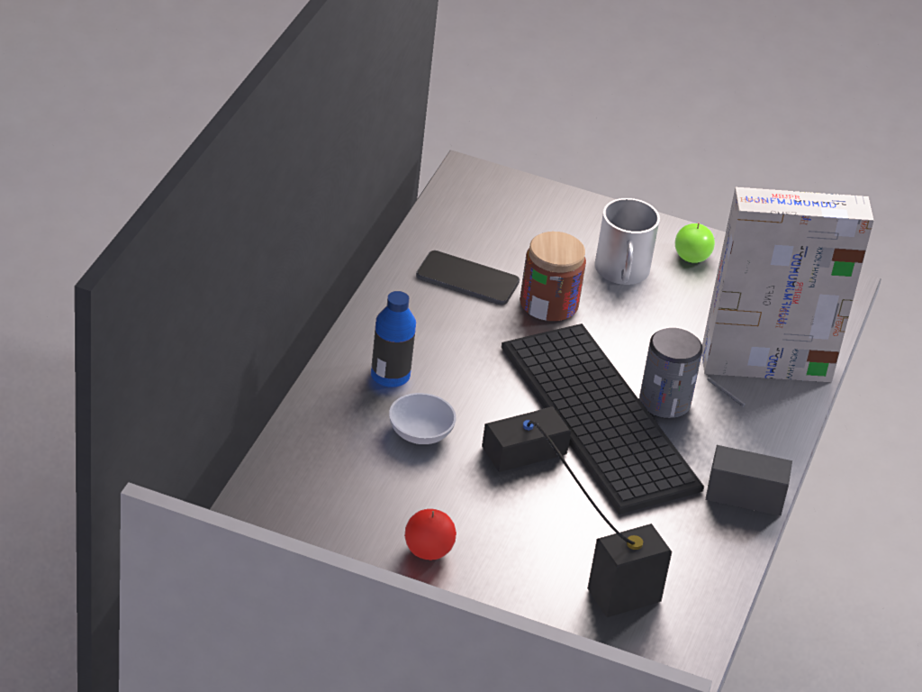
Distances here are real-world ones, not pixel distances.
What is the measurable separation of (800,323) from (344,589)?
911 millimetres

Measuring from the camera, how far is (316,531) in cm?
316.2

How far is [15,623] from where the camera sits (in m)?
3.834

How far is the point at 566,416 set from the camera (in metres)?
3.352

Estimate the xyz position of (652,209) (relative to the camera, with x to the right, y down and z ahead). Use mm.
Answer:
(282, -201, 3602)

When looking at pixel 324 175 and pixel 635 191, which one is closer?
pixel 324 175

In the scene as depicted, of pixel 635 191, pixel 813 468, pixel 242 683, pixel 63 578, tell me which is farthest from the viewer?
pixel 635 191

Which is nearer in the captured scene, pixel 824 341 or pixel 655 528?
pixel 655 528

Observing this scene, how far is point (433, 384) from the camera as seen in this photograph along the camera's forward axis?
3.403 m

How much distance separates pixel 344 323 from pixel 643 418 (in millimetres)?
453

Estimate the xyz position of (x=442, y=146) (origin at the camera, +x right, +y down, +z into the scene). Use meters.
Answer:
(-0.037, -0.402, 4.916)

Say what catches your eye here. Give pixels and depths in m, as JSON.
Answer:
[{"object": "block", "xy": [748, 480], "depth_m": 3.239}, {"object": "bottle", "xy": [393, 341], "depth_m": 3.336}]

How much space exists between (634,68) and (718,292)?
6.122 feet

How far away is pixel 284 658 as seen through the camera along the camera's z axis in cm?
292.5

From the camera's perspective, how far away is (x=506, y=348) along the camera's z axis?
11.344 ft

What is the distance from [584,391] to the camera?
339.6 cm

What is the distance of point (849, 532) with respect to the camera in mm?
4174

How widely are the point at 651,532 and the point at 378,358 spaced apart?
50.2cm
